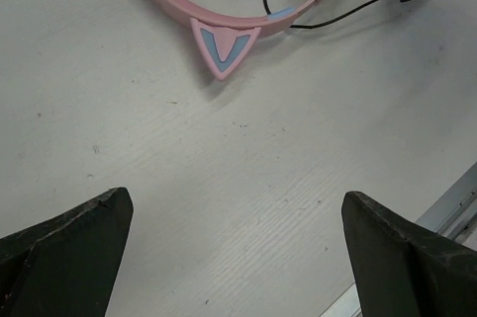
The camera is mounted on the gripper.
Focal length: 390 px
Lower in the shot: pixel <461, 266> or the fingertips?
pixel <461, 266>
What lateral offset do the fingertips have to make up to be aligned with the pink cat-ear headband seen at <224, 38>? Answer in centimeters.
1.4 cm left
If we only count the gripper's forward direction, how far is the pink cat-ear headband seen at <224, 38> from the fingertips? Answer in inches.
around 6.6 in
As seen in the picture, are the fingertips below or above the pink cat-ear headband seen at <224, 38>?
below
